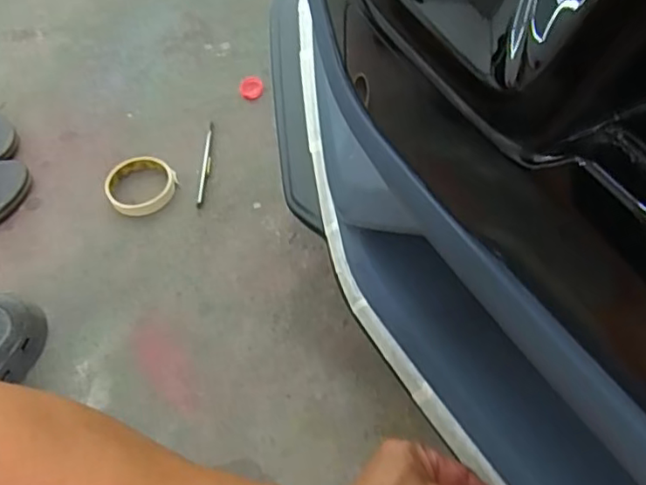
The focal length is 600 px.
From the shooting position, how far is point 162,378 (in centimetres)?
63.3

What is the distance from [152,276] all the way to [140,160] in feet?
0.556

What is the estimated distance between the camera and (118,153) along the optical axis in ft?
2.696

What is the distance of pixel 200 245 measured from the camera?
2.403 ft

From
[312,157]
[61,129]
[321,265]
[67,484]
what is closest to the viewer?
[67,484]

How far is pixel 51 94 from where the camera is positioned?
87.5 centimetres

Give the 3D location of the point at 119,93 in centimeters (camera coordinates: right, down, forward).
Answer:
(-29.8, -21.8, 87.5)

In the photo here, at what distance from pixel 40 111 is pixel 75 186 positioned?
0.150 metres

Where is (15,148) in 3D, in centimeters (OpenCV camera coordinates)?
(-42.3, -12.9, 82.3)

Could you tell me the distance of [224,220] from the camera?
748 mm

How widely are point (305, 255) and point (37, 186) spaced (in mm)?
372

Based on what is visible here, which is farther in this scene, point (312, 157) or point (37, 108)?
point (37, 108)

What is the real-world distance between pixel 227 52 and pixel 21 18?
1.178ft

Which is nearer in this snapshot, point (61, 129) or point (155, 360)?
point (155, 360)

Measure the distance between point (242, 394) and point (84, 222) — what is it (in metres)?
0.313

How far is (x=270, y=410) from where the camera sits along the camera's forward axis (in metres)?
0.615

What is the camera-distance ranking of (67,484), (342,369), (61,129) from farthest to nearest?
(61,129)
(342,369)
(67,484)

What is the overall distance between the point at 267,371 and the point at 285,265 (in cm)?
13.0

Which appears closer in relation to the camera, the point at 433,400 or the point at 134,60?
the point at 433,400

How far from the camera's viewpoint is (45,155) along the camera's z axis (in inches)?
32.10

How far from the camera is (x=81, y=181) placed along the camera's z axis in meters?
0.793

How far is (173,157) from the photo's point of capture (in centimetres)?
79.4

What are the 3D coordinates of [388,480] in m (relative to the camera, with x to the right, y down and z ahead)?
(0.037, 0.133, 0.336)
